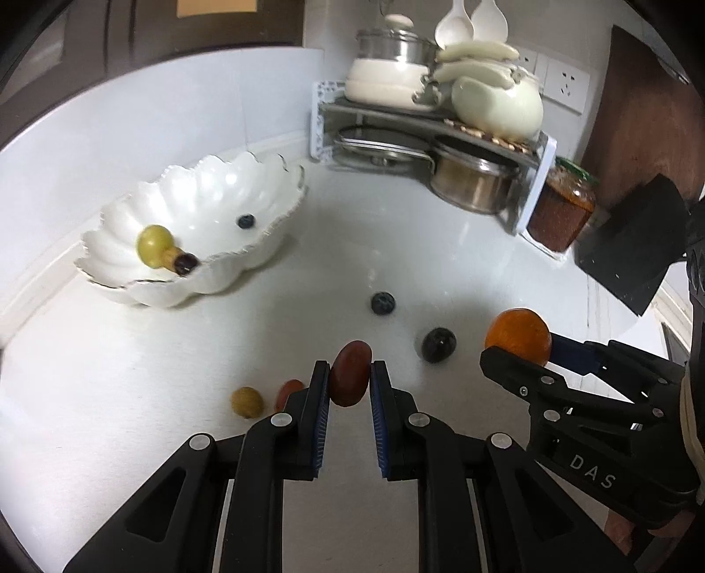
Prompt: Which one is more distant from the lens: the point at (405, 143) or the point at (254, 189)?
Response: Farther: the point at (405, 143)

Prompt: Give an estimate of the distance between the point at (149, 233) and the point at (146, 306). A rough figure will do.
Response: Roughly 8cm.

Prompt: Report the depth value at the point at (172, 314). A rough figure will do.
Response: Depth: 23cm.

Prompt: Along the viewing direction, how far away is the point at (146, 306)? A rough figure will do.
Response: Its depth is about 23cm.

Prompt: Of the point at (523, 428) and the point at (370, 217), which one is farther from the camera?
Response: The point at (370, 217) is farther.

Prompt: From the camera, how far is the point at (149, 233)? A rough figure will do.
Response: 23cm, roughly.

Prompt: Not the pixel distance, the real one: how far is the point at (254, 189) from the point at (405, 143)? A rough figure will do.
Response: approx 33cm

